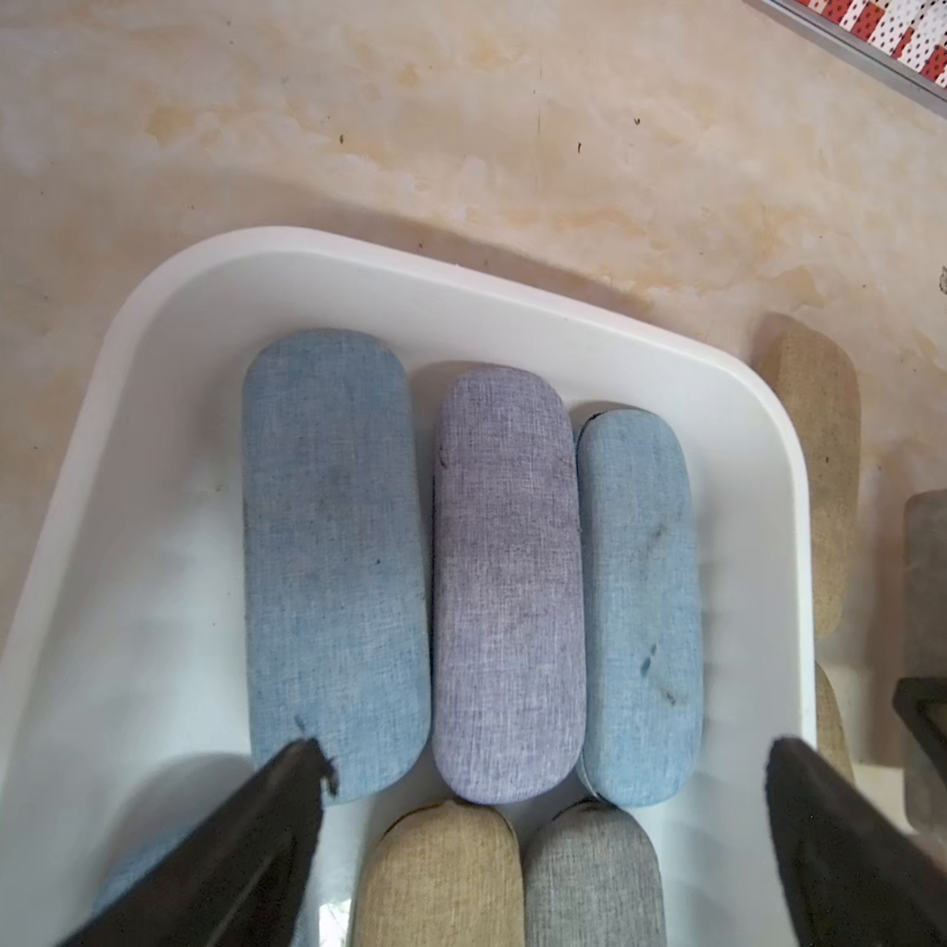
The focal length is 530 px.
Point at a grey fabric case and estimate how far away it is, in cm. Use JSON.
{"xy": [591, 877], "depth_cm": 20.0}
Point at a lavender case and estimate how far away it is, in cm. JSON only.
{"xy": [507, 573], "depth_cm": 20.3}
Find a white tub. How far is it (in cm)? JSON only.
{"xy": [121, 460], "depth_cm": 14.9}
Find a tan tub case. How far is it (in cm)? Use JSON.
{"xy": [439, 877], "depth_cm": 17.8}
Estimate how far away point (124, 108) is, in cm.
22.5
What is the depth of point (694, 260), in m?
0.318
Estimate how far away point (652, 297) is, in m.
0.303
